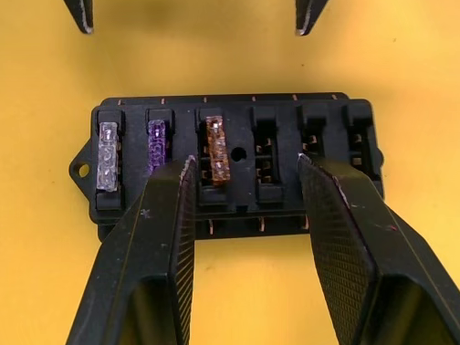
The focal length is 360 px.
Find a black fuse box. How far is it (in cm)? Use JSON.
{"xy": [268, 129], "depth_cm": 11.5}
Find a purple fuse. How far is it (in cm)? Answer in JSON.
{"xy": [157, 127], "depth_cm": 10.7}
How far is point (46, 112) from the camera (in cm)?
12.9
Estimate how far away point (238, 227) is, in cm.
12.1
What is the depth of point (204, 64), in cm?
14.1
